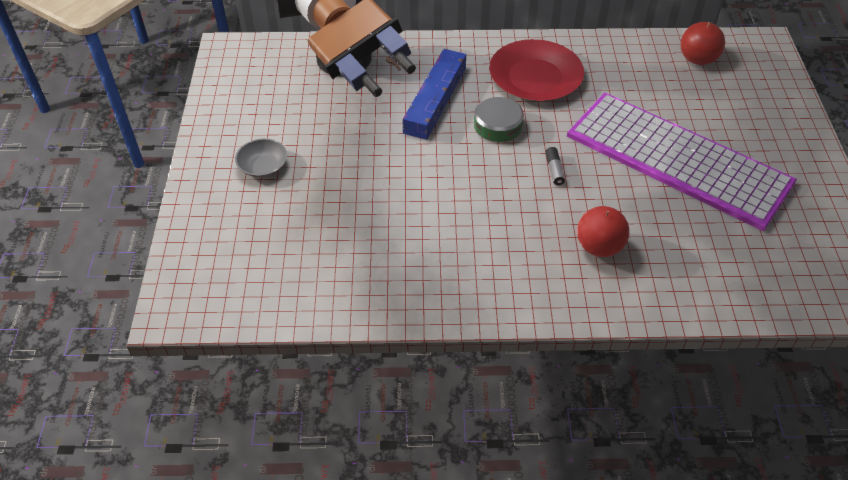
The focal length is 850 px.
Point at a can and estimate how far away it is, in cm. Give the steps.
Pixel: (498, 119)
Edge pixels: (474, 119), (522, 119)
Apparent size = 522 - 474 = 48 px
True size ≈ 8.2 cm
Distance from the camera = focal length · true size / apparent size = 850 · 8.2 / 48 = 145.2 cm
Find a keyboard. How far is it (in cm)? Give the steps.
Pixel: (684, 160)
Edge pixels: (586, 112), (780, 205)
Apparent size = √((780 - 586)² + (205 - 112)²) = 215 px
True size ≈ 35.6 cm
Distance from the camera = focal length · true size / apparent size = 850 · 35.6 / 215 = 140.7 cm
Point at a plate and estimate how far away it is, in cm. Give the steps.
Pixel: (536, 69)
Edge pixels: (489, 69), (583, 69)
Apparent size = 583 - 489 = 94 px
True size ≈ 17.2 cm
Distance from the camera = focal length · true size / apparent size = 850 · 17.2 / 94 = 155.5 cm
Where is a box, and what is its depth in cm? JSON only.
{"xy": [434, 94], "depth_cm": 149.0}
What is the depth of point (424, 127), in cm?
144.6
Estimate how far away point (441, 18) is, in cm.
206.5
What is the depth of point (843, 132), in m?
2.348
